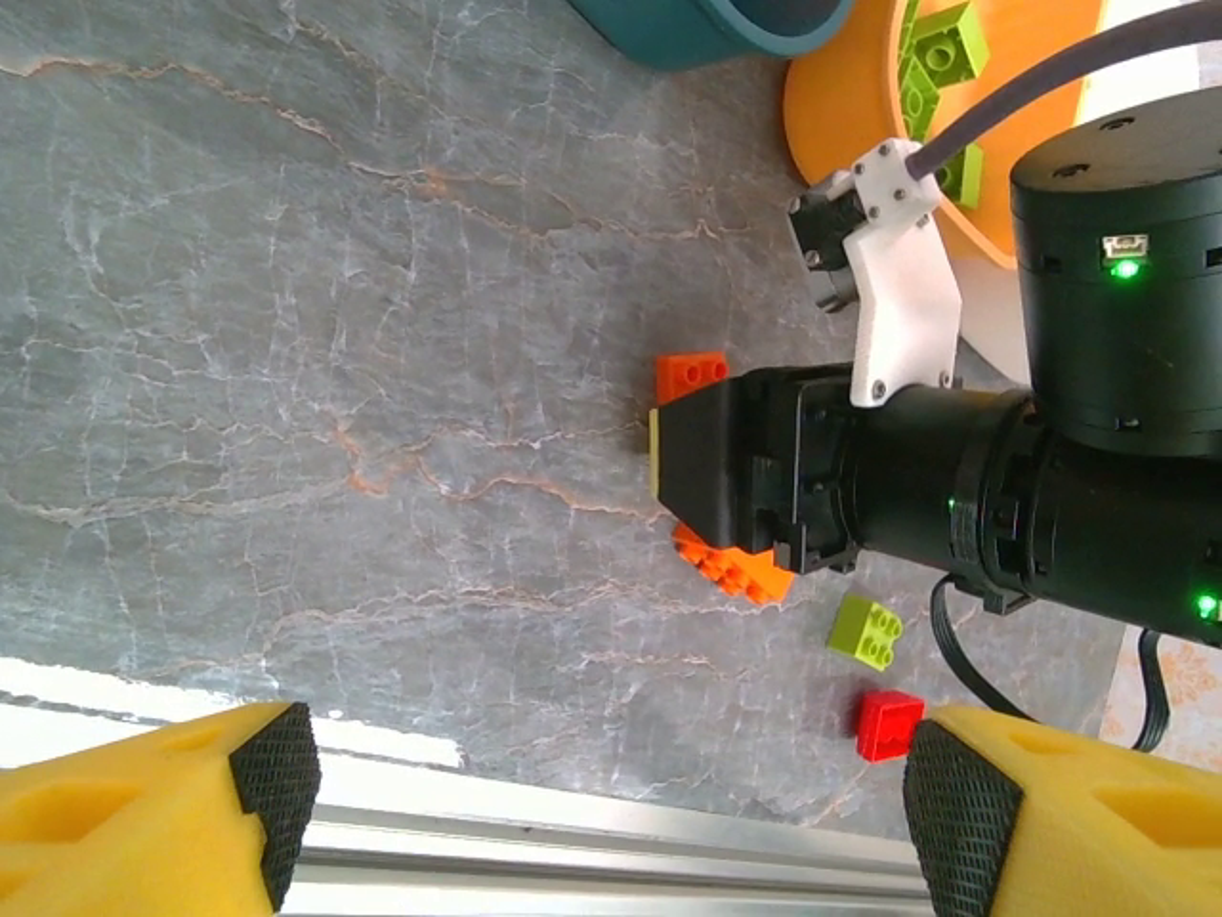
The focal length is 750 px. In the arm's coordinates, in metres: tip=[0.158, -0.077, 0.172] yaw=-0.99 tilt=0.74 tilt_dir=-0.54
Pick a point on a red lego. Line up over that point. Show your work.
Red lego: pixel (888, 717)
Where the gripper would land: (258, 516)
Error right in the image: about 0.313 m
Error up in the image: about -0.160 m
Image right, in the arm's axes = (cos(yaw), sin(yaw)) = (cos(-0.99), sin(-0.99)) = (0.549, -0.836)
Image up, in the arm's axes = (-sin(yaw), cos(yaw)) = (0.836, 0.549)
Move = error right * image right + error up * image up = 0.313 * (0.549, -0.836) + (-0.160) * (0.836, 0.549) = (0.038, -0.350) m
Goal = tip + move = (0.158, -0.077) + (0.038, -0.350) = (0.196, -0.427) m
Distance to move = sqrt(0.038^2 + (-0.350)^2) = 0.352 m
Lined up already (within 0.02 m)? 0.352 >= 0.02, so no
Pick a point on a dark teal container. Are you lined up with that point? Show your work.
Dark teal container: pixel (659, 33)
Where the gripper would land: (258, 516)
Error right in the image: about 0.134 m
Error up in the image: about 0.155 m
Image right, in the arm's axes = (cos(yaw), sin(yaw)) = (cos(-0.99), sin(-0.99)) = (0.549, -0.836)
Image up, in the arm's axes = (-sin(yaw), cos(yaw)) = (0.836, 0.549)
Move = error right * image right + error up * image up = 0.134 * (0.549, -0.836) + 0.155 * (0.836, 0.549) = (0.203, -0.027) m
Goal = tip + move = (0.158, -0.077) + (0.203, -0.027) = (0.361, -0.104) m
Distance to move = sqrt(0.203^2 + (-0.027)^2) = 0.205 m
Lined up (within 0.02 m)? 0.205 >= 0.02, so no
